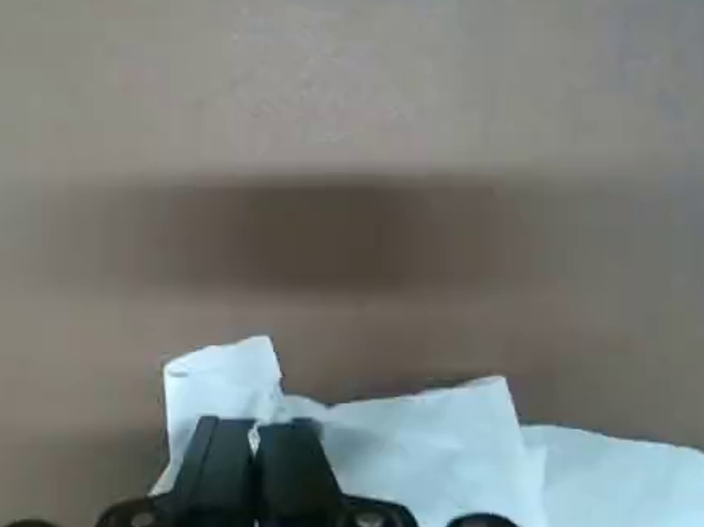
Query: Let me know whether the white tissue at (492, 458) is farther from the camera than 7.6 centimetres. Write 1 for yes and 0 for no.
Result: 1
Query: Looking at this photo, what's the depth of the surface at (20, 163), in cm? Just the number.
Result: 15.8
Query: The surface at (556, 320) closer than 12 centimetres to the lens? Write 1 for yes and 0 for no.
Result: 0
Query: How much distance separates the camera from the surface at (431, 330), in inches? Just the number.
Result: 6.5
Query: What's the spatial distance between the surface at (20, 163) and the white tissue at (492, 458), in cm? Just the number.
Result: 14.8
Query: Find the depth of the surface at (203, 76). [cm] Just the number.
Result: 15.4
